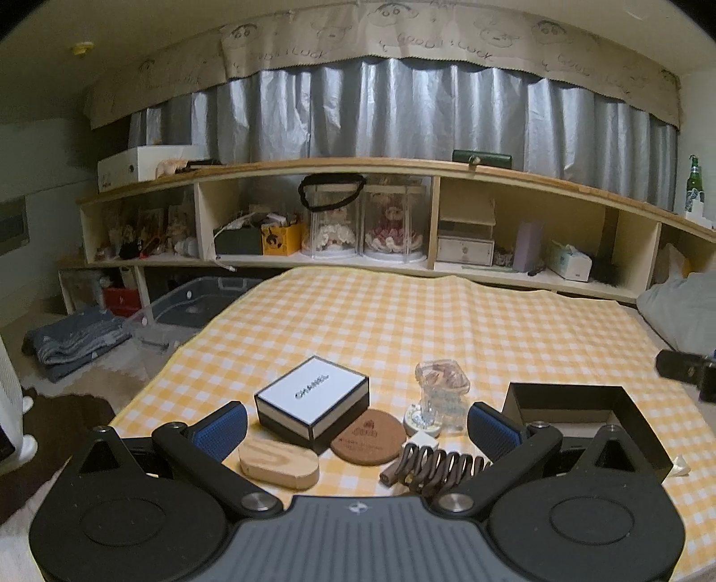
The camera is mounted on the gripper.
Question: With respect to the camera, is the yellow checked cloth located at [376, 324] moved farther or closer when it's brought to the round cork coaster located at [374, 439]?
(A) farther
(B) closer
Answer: B

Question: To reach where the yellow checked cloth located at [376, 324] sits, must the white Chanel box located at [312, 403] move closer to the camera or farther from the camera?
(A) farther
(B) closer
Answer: A

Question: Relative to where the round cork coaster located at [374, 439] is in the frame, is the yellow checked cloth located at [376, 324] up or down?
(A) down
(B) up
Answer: B

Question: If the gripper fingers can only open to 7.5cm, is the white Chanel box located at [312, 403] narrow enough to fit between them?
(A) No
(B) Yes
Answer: A

